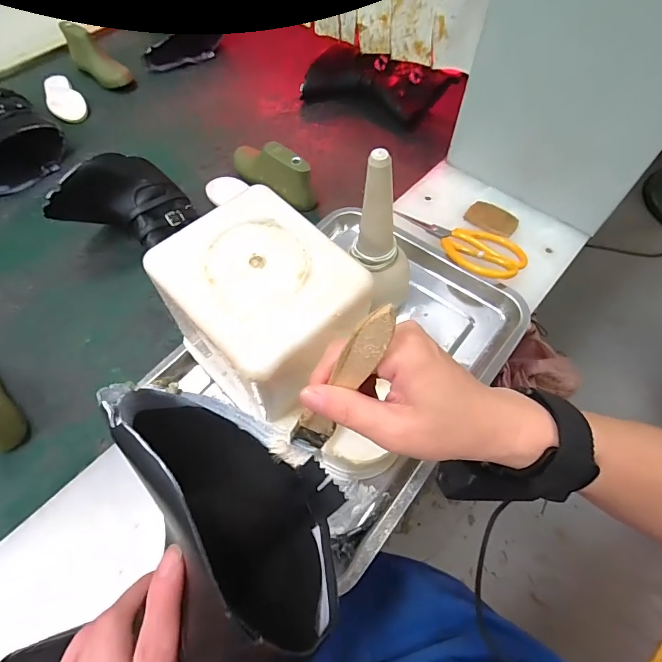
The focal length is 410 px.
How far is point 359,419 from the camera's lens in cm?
20.8

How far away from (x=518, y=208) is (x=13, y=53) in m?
1.16

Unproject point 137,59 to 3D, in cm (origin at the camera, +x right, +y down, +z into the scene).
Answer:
(-40.6, -56.8, 85.0)

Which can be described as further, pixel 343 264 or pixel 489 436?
pixel 343 264

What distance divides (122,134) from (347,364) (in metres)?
0.81

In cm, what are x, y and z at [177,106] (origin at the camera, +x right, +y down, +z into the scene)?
(-31.4, -45.7, 82.7)

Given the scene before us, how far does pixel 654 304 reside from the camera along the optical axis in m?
1.61

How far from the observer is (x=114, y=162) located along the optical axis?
1.800 ft

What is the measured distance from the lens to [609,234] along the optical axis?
1.76 metres

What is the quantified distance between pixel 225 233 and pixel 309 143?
0.51m

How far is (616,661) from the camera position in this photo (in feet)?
3.13

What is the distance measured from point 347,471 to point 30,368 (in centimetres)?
43.1

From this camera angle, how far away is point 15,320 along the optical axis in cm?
56.3

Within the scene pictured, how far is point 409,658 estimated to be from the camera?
35.5 centimetres

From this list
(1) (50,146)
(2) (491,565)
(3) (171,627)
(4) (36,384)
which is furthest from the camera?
(2) (491,565)

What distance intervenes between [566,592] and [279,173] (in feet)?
3.90

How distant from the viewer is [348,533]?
373 mm

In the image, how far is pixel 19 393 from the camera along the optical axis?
501mm

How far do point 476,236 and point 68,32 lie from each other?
910 mm

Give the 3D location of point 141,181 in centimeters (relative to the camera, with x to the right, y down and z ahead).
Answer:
(-26.9, -21.2, 57.5)

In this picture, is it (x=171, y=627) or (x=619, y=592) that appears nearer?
(x=171, y=627)

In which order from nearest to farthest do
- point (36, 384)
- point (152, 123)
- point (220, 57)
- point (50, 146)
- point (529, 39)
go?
point (36, 384) < point (529, 39) < point (50, 146) < point (152, 123) < point (220, 57)

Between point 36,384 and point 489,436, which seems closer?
point 489,436
